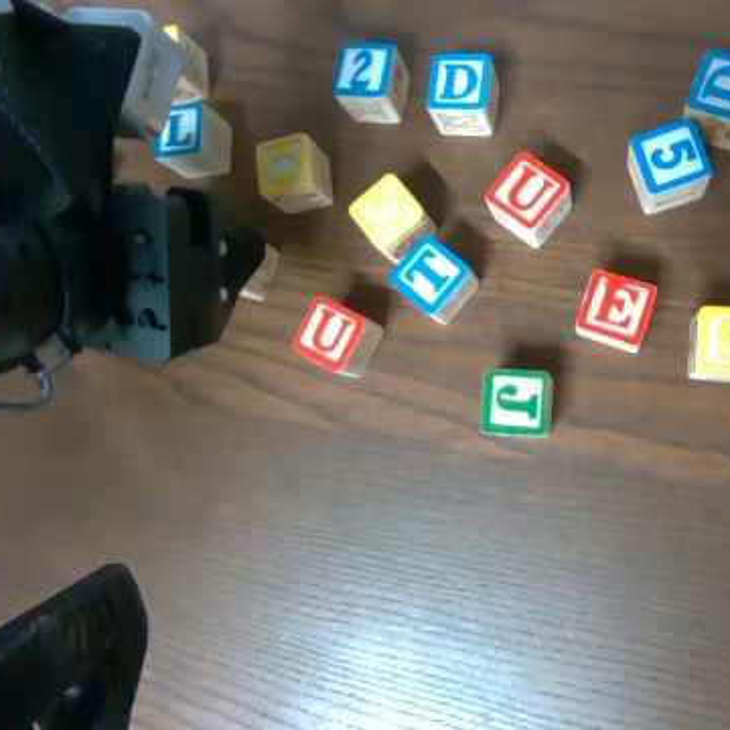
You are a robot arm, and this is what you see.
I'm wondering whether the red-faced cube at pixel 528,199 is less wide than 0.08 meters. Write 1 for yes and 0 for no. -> 1
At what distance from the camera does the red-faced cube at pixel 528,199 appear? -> Around 0.314 meters.
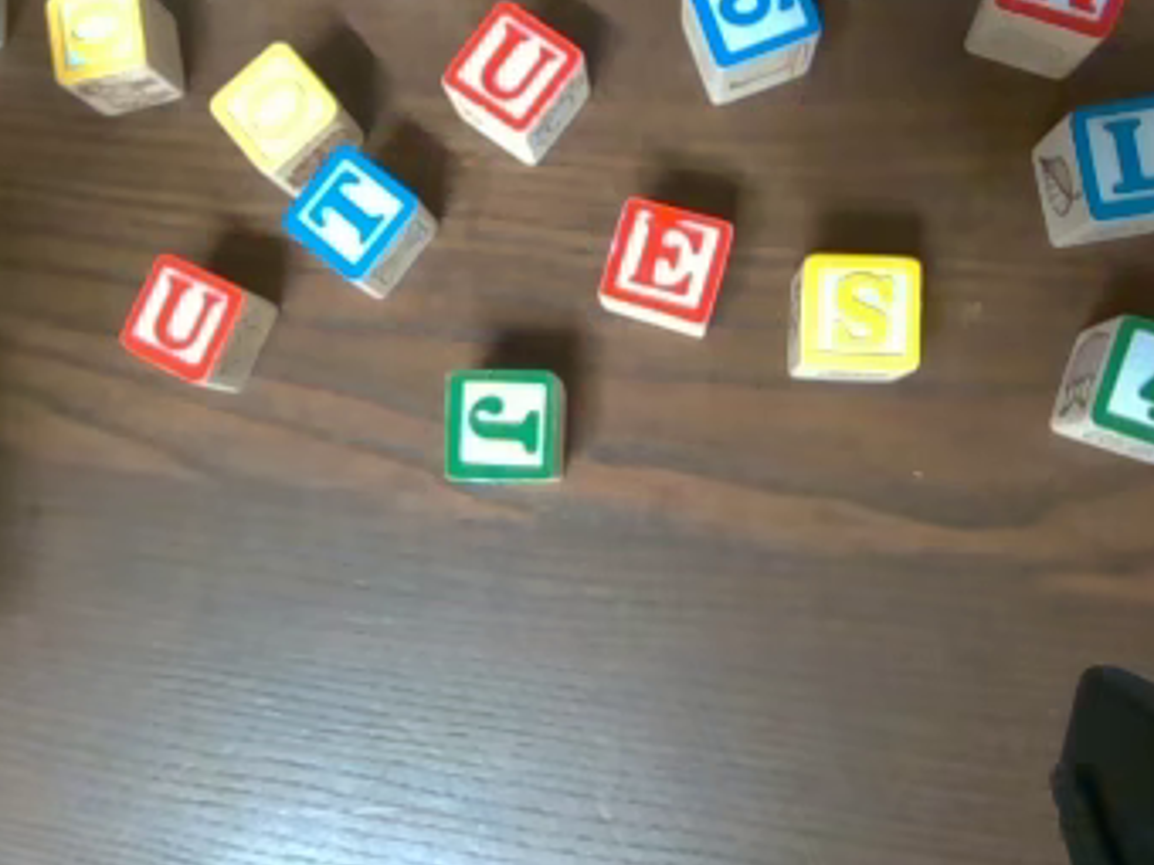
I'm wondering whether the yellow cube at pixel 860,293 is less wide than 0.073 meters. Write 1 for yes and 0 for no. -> 1
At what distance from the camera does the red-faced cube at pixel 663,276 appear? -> Around 0.297 meters.
